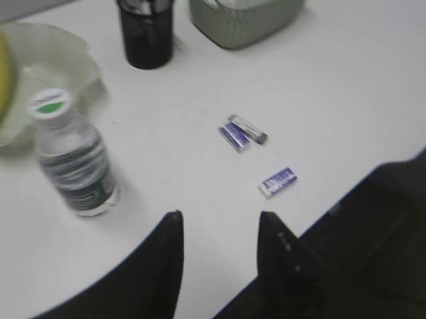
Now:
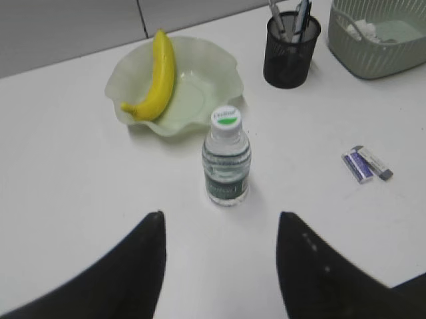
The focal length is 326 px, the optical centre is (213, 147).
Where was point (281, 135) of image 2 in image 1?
[151, 119]
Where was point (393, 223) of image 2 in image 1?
[277, 185]
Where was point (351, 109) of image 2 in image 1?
[219, 80]
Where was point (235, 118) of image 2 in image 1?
[63, 102]
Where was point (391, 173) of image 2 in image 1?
[266, 136]
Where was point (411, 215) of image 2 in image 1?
[292, 173]
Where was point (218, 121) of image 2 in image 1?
[38, 109]
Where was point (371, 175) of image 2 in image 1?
[248, 142]
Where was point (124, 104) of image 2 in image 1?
out of view
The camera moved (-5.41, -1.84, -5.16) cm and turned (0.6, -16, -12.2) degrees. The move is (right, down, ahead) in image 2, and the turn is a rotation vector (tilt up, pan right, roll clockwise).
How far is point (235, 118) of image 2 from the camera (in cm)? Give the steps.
In image 1: (63, 102)
Lens distortion: small
Corrected for the turn = (63, 102) rotated by (-0.6, 16, 12.2) degrees = (174, 90)
Disparity in x = 174 - 235 = -61 px
Pixels from centre = 174 - 213 = -39 px
Depth = (focal length * move right - pixels from centre * move ahead) / disparity = (326 * (-5.41) - (-39) * (-5.16)) / (-61) = (-1763.66 - 201.24) / (-61) = -1964.9 / (-61) = 32.2 cm
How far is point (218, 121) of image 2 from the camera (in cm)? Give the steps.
In image 1: (38, 109)
Lens distortion: small
Corrected for the turn = (38, 109) rotated by (-0.6, 16, 12.2) degrees = (152, 92)
Disparity in x = 152 - 218 = -66 px
Pixels from centre = 152 - 213 = -61 px
Depth = (focal length * move right - pixels from centre * move ahead) / disparity = (326 * (-5.41) - (-61) * (-5.16)) / (-66) = (-1763.66 - 314.76) / (-66) = -2078.42 / (-66) = 31.5 cm
